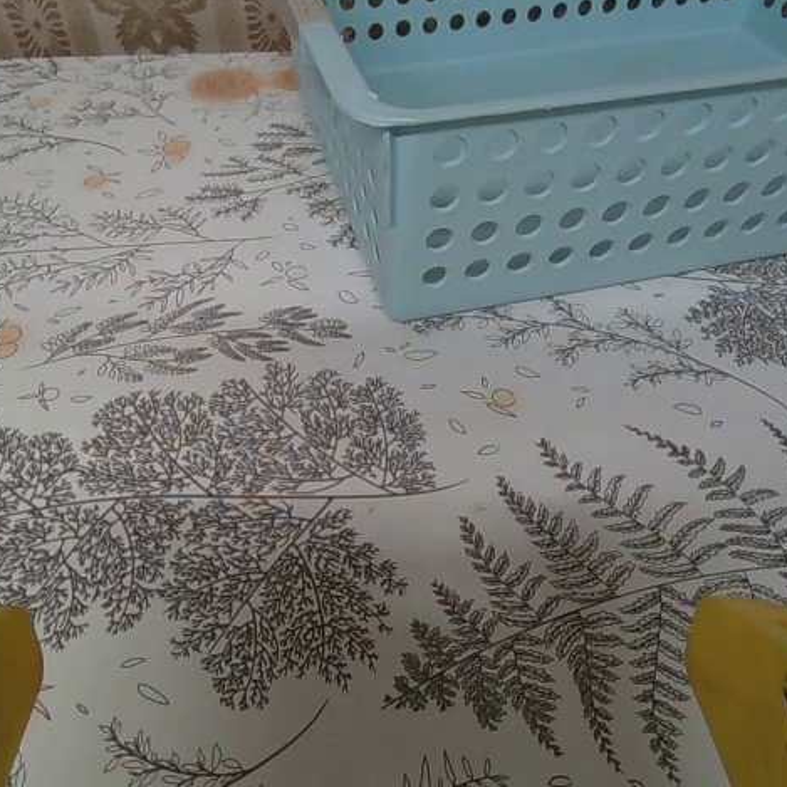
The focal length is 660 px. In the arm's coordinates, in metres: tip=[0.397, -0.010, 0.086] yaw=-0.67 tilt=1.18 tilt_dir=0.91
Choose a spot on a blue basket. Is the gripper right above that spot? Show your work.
Blue basket: pixel (532, 140)
Going straight down, the gripper lands at: (369, 756)
Gap right in the picture ~ 0.050 m
Gap up in the picture ~ 0.134 m
Picture right, in the arm's axes = (cos(yaw), sin(yaw)) = (cos(-0.67), sin(-0.67)) = (0.784, -0.621)
Picture up, in the arm's axes = (-sin(yaw), cos(yaw)) = (0.621, 0.784)
Move = gap right * picture right + gap up * picture up = 0.050 * (0.784, -0.621) + 0.134 * (0.621, 0.784) = (0.122, 0.074) m
New position = tip + move = (0.397, -0.010) + (0.122, 0.074) = (0.519, 0.064) m
Distance to move = sqrt(0.122**2 + 0.074**2) = 0.143 m
Lined up (within 0.02 m)? 0.143 >= 0.02, so no
